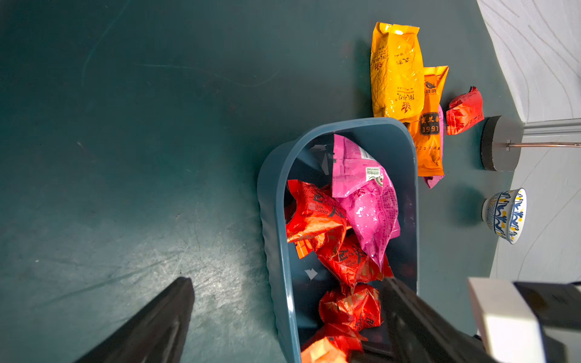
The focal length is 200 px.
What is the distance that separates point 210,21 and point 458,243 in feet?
1.796

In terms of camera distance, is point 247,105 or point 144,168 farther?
point 247,105

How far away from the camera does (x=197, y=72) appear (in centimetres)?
15.7

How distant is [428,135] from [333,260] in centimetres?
18.6

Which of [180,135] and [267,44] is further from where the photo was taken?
[267,44]

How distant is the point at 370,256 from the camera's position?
21.4cm

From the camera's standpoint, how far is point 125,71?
0.136m

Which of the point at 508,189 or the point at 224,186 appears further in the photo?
the point at 508,189

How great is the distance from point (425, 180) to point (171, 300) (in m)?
0.370

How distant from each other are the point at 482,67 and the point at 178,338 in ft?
2.045

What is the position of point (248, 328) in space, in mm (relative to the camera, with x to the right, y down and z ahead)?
(-38, 136, 195)

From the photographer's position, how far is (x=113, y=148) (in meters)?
0.136

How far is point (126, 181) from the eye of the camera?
14.0 centimetres

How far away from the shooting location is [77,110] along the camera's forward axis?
0.126 m

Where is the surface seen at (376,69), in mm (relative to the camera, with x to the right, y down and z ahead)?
(102, -116, 234)

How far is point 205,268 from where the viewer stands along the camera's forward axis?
171 millimetres

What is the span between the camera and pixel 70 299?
13.0 cm

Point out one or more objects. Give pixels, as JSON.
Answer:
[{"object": "smooth plastic storage box", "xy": [270, 219]}]
